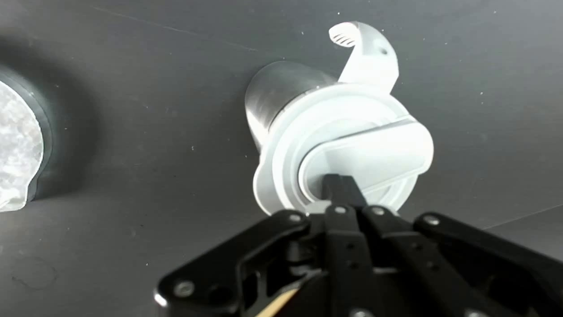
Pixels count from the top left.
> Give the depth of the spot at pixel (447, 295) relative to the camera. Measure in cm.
7.6 cm
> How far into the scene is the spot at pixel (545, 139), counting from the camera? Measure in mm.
462 mm
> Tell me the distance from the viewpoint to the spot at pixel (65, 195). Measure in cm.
41.0 cm
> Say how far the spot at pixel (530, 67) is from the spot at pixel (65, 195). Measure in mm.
609 mm
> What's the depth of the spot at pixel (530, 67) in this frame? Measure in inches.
16.6 in
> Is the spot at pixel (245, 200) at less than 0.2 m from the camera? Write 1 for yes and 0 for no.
0
